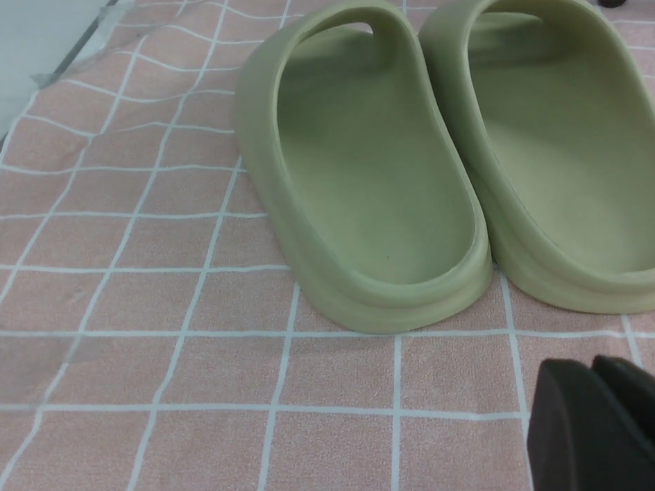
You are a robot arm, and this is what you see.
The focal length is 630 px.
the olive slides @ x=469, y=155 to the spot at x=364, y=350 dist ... 0.109 meters.
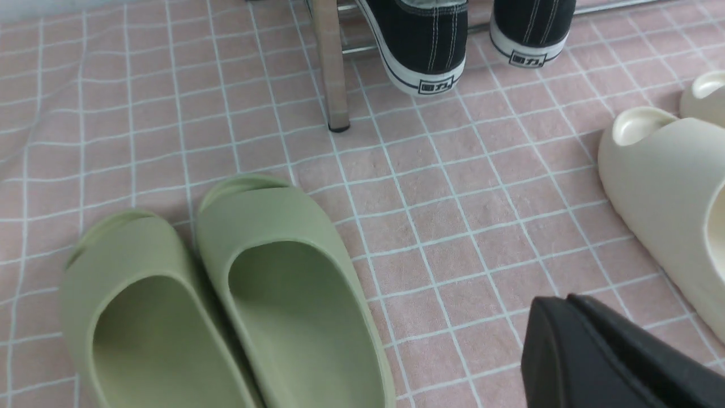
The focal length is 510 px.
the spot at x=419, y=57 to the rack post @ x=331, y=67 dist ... 0.082 meters.
